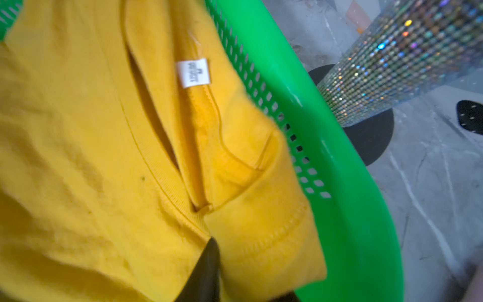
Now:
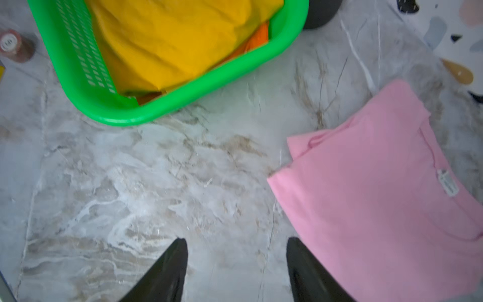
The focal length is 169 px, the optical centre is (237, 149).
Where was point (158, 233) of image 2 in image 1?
out of view
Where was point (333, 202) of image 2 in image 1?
out of view
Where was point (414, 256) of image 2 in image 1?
out of view
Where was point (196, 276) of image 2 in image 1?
out of view
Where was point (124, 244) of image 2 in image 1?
out of view
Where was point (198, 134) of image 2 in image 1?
out of view
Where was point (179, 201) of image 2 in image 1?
out of view
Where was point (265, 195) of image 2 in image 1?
out of view
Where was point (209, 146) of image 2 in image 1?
out of view
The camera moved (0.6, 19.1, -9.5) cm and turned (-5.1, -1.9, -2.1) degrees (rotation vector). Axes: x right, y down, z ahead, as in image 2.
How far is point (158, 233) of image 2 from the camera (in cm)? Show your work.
Same point in image 1: out of view, so can't triangulate
Depth ≈ 24.5 cm
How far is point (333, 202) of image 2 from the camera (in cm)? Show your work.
Same point in image 1: out of view, so can't triangulate
Depth ≈ 24.7 cm
